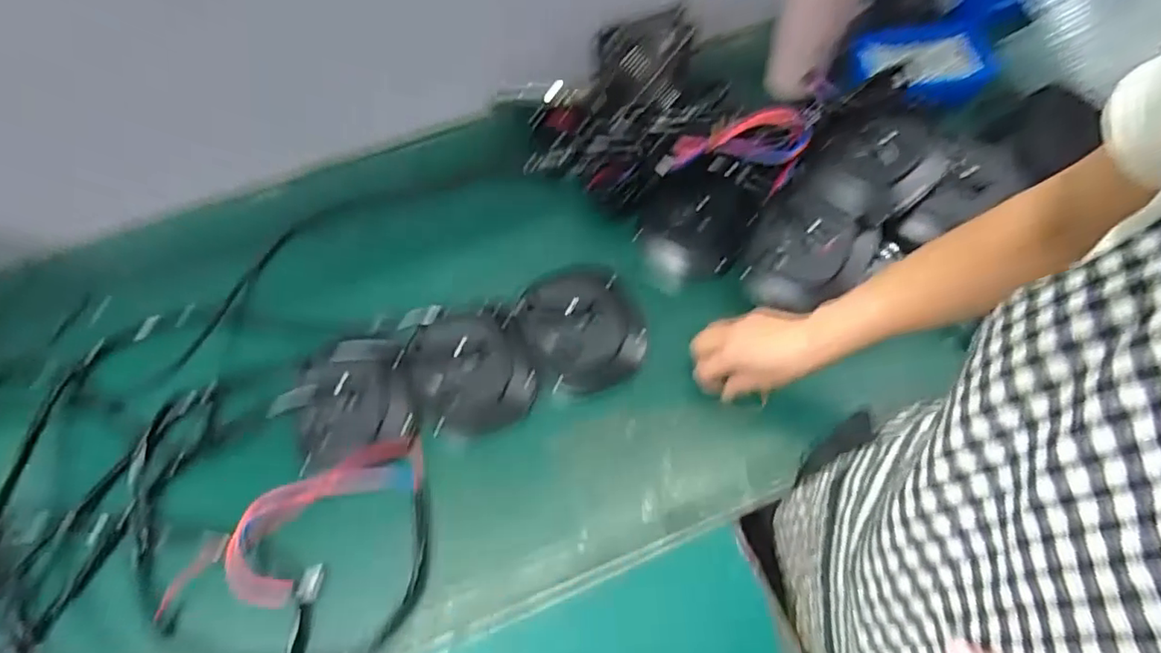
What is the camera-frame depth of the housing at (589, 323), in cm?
62.4
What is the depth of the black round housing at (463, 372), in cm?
59.7
